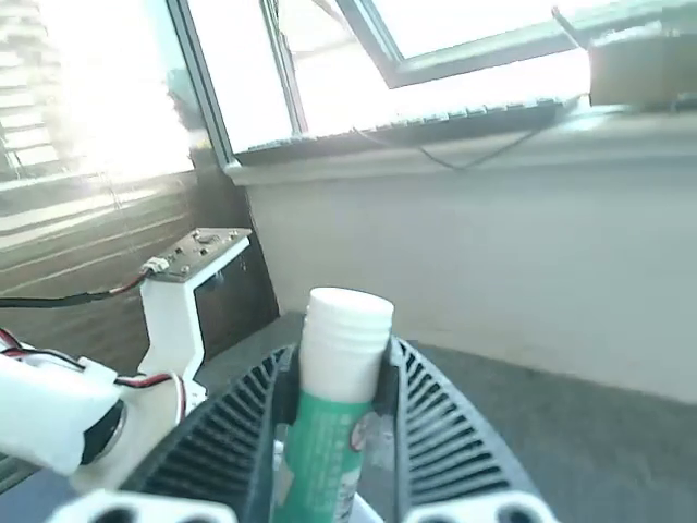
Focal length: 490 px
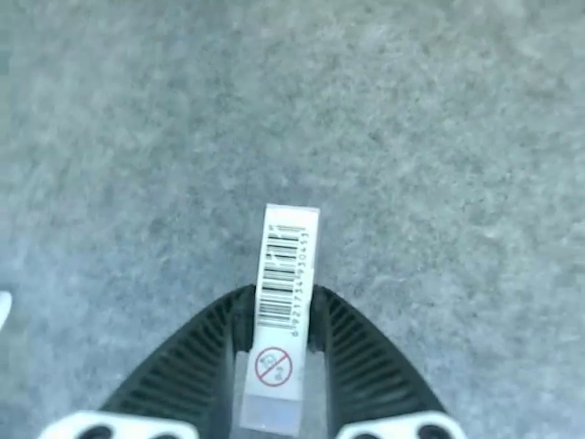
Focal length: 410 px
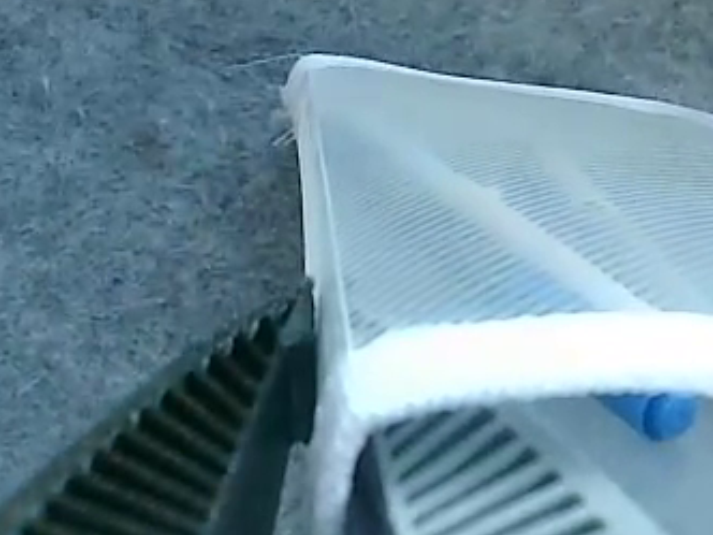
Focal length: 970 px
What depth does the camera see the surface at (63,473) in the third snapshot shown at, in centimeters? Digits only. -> 9.6
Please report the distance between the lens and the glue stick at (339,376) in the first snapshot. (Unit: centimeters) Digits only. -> 11.9
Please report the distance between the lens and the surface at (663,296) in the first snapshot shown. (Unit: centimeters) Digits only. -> 46.7
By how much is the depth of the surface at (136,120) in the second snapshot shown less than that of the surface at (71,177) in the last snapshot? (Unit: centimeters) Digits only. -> 12.7
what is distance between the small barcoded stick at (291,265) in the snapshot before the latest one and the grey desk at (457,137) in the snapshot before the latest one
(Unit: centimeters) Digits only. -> 7.9
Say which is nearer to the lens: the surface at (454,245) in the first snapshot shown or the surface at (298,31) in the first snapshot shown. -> surface at (454,245) in the first snapshot shown
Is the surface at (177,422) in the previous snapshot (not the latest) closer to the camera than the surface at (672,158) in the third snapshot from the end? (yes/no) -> yes
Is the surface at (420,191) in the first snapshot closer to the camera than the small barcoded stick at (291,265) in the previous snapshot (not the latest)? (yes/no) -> no
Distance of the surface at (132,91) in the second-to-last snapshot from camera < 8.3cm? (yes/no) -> no
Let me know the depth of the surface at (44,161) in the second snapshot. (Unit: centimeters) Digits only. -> 17.9
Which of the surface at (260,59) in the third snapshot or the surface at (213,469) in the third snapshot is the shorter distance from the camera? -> surface at (213,469) in the third snapshot
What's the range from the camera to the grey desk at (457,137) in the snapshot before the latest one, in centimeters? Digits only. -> 15.3
